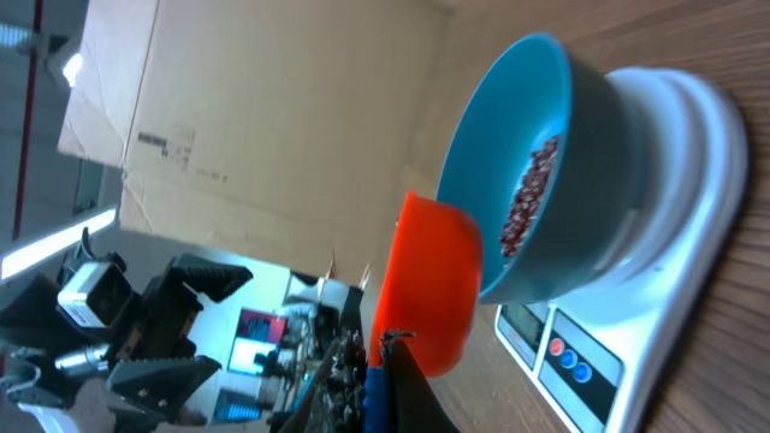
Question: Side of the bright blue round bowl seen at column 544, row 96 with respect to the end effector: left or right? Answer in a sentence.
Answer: Relative to my fingers, the bright blue round bowl seen at column 544, row 96 is on my right.

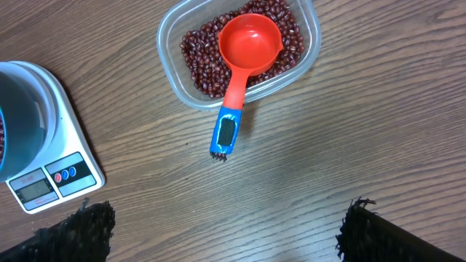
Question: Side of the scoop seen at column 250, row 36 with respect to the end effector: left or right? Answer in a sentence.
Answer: Relative to my fingers, the scoop seen at column 250, row 36 is on my right.

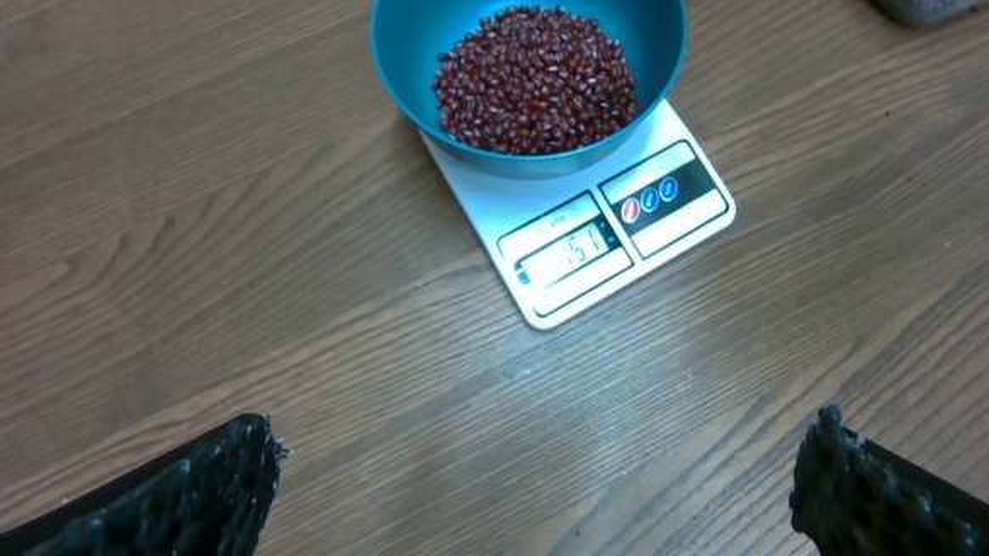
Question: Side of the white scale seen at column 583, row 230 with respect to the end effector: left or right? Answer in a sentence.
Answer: Relative to my fingers, the white scale seen at column 583, row 230 is on my right.

